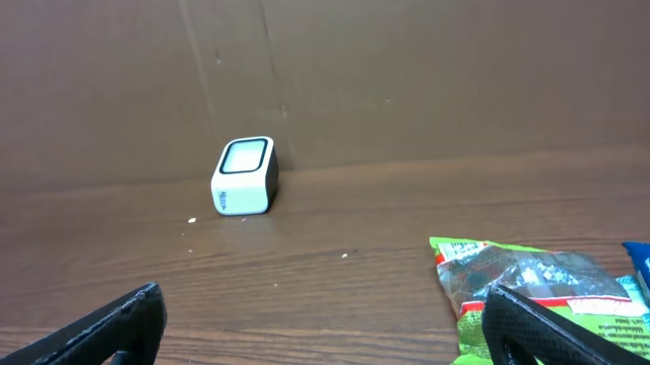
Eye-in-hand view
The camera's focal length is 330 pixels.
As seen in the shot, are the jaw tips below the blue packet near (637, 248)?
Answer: Yes.
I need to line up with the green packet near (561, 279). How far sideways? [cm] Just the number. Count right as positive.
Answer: +18.5
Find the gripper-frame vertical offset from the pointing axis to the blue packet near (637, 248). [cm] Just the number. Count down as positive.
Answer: +9.1
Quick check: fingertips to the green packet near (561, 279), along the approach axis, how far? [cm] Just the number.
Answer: 12.8
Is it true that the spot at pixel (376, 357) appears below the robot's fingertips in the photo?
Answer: Yes.
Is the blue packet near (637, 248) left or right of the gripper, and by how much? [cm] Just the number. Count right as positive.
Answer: +25.9
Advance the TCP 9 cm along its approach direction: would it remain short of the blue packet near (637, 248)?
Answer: Yes.
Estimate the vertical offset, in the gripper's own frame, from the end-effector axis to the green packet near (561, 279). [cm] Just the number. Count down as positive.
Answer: +10.3
